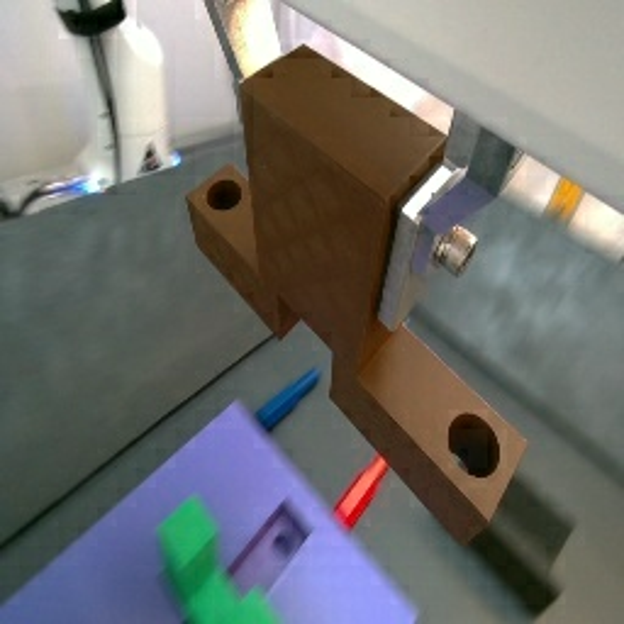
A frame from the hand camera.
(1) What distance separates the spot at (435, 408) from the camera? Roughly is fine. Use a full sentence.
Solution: The z-distance from the camera to the spot at (435, 408) is 15 cm.
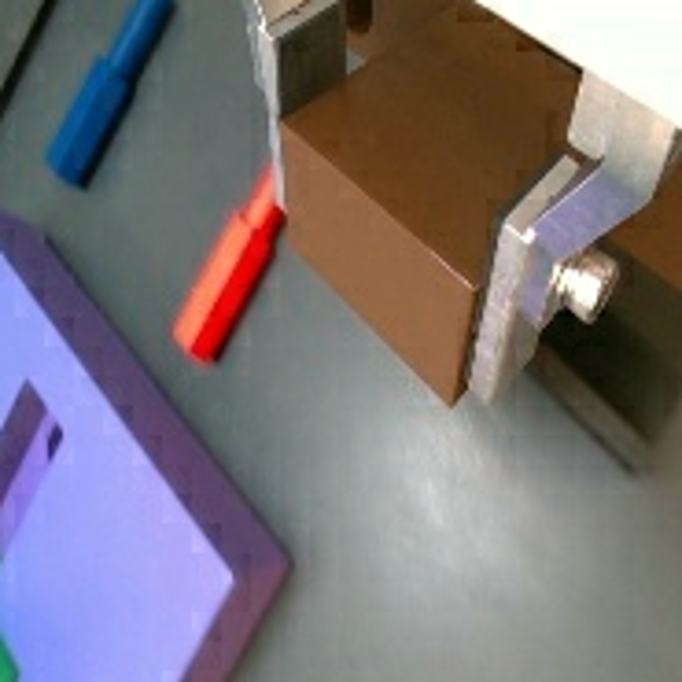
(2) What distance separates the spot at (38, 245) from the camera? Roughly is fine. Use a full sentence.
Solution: The z-distance from the camera to the spot at (38, 245) is 34 cm.
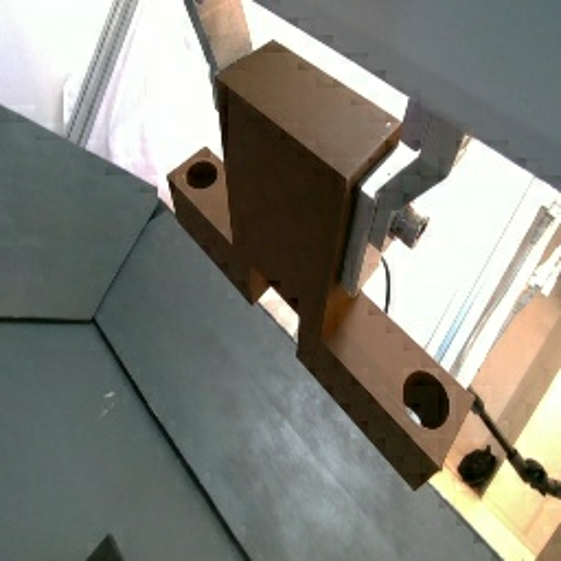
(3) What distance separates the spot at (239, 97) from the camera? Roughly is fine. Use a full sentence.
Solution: The z-distance from the camera to the spot at (239, 97) is 13 cm.
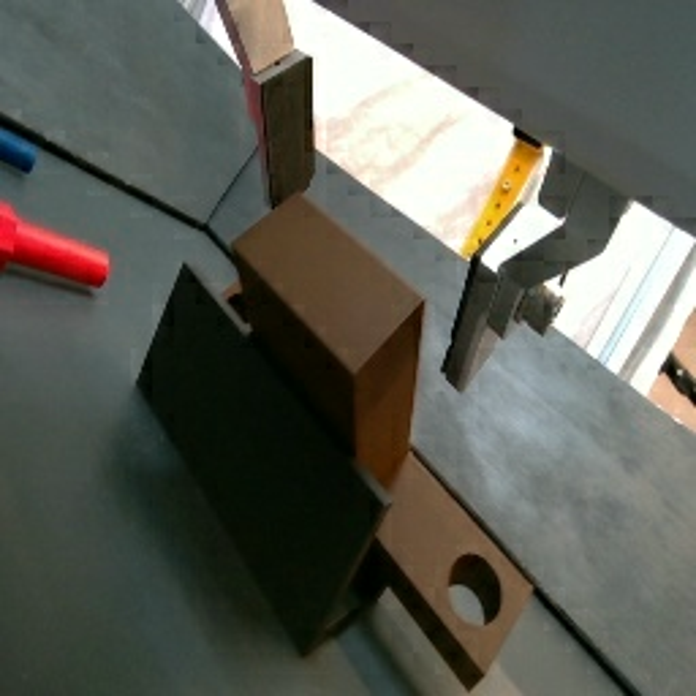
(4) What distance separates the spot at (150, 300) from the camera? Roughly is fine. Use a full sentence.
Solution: The z-distance from the camera to the spot at (150, 300) is 27 cm.
